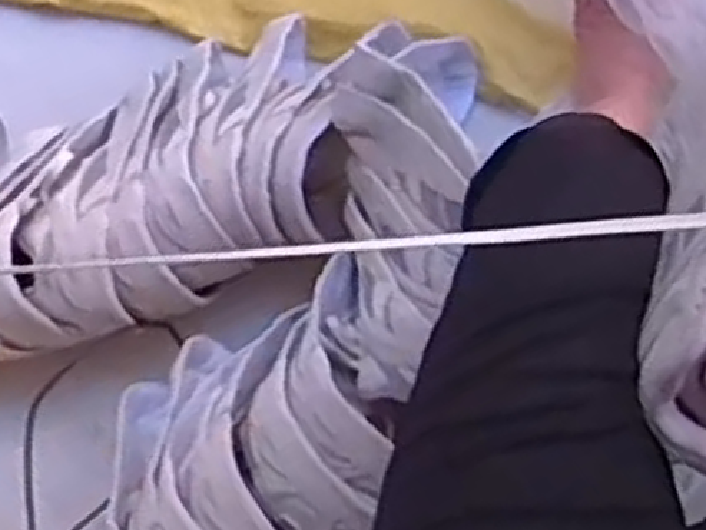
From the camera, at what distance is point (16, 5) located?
1.096 meters

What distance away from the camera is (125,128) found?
3.178 feet

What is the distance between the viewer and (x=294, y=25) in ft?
3.312

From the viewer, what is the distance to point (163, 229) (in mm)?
892

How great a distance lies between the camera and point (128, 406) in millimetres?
961

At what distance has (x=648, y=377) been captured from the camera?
0.544 m

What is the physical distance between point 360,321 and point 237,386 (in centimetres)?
10.7

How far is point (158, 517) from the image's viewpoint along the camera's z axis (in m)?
0.851

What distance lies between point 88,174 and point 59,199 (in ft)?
0.099

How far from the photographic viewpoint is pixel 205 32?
1.086 m

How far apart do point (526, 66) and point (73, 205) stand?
0.405 metres

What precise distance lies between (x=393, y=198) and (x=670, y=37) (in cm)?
27.2

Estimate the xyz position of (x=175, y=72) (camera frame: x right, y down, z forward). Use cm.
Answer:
(-15.0, -16.4, 99.8)

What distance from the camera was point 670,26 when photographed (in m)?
0.917

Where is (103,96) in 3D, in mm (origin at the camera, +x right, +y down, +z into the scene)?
(-218, -148, 1036)

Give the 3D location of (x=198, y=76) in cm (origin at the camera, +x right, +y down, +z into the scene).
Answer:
(-12.8, -15.7, 97.1)

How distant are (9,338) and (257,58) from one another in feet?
1.013

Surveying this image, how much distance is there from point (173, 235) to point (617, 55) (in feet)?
1.280
